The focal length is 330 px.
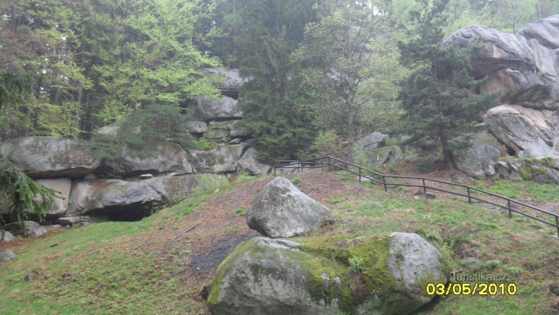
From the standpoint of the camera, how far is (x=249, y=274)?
24.0 feet

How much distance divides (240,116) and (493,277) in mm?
23758

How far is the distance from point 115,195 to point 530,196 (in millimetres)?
21319

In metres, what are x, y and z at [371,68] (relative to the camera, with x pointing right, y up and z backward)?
(5.72, 5.55, -20.80)

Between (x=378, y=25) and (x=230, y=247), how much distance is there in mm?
16975

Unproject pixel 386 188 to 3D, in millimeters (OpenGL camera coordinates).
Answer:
(4968, -1457, -15555)

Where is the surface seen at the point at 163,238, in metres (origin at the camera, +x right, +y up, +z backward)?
(-4.48, -3.12, -12.91)

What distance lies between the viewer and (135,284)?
9.51 m

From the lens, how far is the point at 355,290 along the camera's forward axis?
23.8 ft

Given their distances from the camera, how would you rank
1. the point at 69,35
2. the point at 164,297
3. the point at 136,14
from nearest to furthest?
the point at 164,297 → the point at 69,35 → the point at 136,14

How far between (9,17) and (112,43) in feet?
21.4

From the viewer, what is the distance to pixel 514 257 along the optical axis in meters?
7.97

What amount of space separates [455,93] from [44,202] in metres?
19.0

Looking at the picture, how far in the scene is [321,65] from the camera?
26.9 m

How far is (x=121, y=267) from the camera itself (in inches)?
412

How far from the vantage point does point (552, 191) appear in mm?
15242

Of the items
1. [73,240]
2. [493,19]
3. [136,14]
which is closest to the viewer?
[73,240]

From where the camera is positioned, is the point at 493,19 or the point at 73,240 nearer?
the point at 73,240

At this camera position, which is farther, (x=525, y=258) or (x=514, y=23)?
(x=514, y=23)

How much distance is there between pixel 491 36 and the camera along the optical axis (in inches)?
849

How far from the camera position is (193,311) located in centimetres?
812

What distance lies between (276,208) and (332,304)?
12.6 ft

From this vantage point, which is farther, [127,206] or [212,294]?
[127,206]
